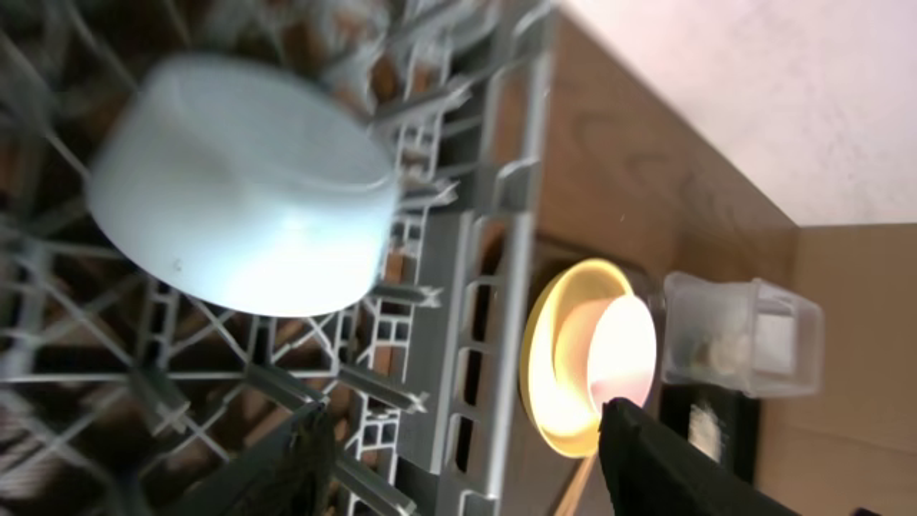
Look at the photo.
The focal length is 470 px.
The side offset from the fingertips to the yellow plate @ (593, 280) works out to 5.1 in right.
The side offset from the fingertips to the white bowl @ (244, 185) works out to 2.8 in left.
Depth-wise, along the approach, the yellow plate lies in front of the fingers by 13.1 in.
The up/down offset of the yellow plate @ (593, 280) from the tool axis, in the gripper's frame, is 5.8 in down.
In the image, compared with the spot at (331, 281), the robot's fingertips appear lower.
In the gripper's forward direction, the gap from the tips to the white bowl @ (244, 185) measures 3.1 in.
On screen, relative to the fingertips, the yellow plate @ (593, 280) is higher.
